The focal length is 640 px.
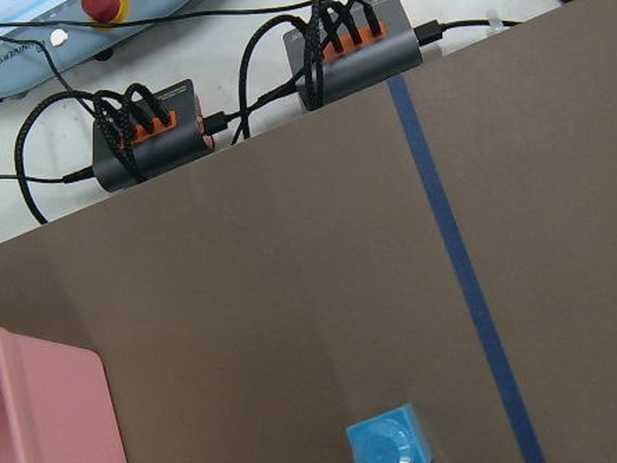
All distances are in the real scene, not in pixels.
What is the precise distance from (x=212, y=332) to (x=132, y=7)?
300mm

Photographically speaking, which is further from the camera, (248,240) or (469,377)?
(248,240)

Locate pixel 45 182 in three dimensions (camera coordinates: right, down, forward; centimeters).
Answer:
(-21.7, -4.1, 52.9)

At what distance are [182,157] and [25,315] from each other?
0.543 ft

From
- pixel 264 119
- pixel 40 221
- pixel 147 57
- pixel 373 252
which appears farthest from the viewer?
pixel 147 57

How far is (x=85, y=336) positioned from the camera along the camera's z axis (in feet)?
1.313

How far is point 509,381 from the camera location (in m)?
0.335

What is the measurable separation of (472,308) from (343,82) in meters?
0.209

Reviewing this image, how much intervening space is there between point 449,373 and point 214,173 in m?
0.185

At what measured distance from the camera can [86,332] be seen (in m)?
0.400

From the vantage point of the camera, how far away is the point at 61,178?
1.715 feet

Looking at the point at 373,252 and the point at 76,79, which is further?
the point at 76,79

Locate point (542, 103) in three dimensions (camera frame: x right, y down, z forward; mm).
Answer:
(131, -72, 362)

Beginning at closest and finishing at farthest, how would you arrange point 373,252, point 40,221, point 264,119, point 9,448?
point 373,252 → point 9,448 → point 40,221 → point 264,119

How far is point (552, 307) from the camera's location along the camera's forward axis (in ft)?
1.109

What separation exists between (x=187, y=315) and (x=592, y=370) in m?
0.227

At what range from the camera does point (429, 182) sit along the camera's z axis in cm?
36.8

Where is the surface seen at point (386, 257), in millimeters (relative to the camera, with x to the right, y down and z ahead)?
(44, 15, 365)

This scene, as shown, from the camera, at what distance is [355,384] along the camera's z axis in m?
0.354

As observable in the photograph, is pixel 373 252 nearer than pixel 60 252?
Yes

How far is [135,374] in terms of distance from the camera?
387 millimetres

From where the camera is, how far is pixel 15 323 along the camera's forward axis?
41.4 cm

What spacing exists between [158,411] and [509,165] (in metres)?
0.248
